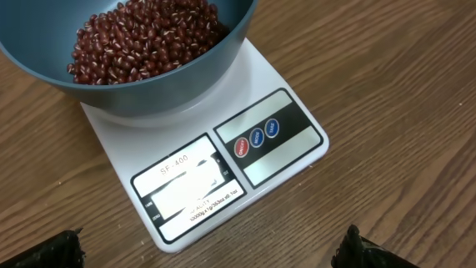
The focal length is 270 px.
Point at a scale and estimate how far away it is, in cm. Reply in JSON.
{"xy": [201, 157], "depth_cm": 20.4}
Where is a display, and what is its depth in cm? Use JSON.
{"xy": [188, 186], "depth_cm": 19.8}
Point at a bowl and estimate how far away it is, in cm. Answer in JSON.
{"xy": [34, 25], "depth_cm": 18.7}
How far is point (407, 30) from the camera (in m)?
0.262
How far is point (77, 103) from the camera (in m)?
0.251
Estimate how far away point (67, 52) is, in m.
0.209
